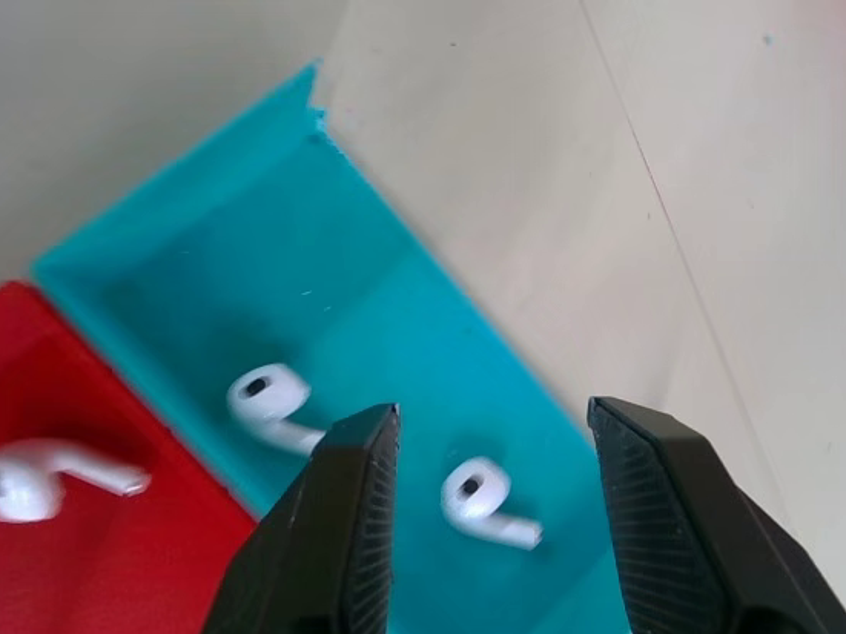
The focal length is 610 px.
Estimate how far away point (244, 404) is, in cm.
17.9
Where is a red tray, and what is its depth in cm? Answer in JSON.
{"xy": [97, 591], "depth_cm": 17.7}
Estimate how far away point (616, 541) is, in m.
0.090
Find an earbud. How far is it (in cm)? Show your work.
Location: (476, 487)
Opposite edges: (458, 468), (509, 544)
Span in pixels = sqrt((509 - 458)^2 + (544 - 468)^2) = 92 px
True span: about 3.2 cm
Distance from the camera = focal length * true span / span in pixels = 610 * 3.2 / 92 = 21.2 cm
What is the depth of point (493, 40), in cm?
22.2
